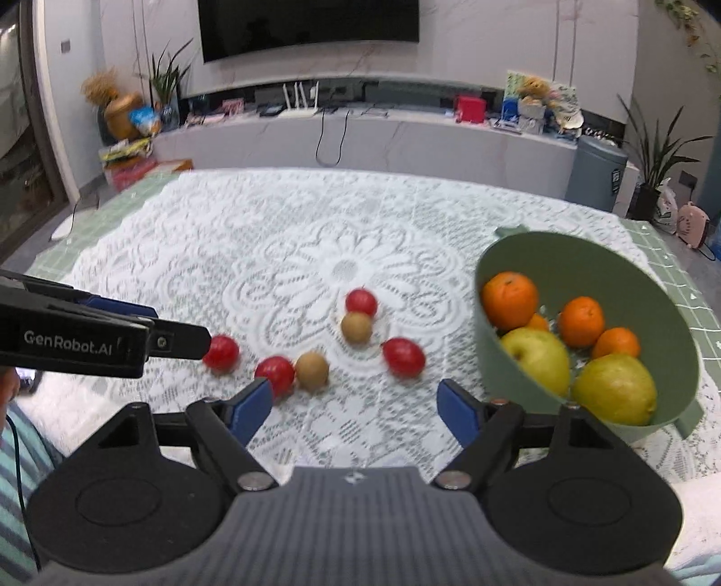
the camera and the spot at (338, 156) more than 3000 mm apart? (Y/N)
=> N.
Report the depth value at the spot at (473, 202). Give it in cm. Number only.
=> 48.7
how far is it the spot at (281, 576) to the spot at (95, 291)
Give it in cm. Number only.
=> 46.6
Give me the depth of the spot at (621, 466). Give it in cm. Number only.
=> 4.7
